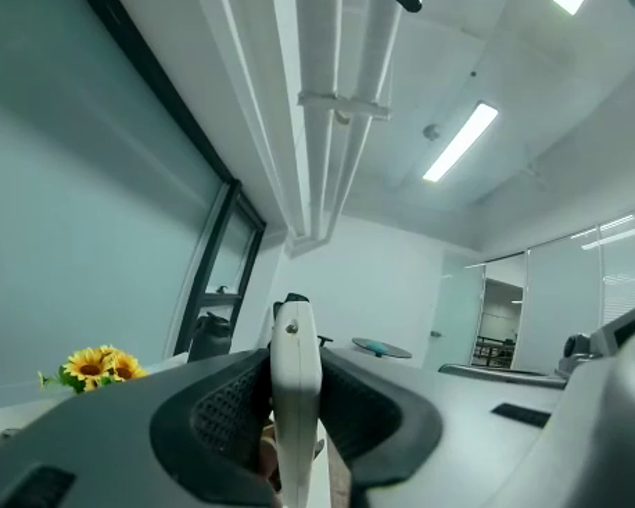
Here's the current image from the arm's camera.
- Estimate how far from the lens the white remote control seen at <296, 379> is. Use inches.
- 3 inches
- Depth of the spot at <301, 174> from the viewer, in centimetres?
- 166 centimetres
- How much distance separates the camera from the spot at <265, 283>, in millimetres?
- 2157 millimetres
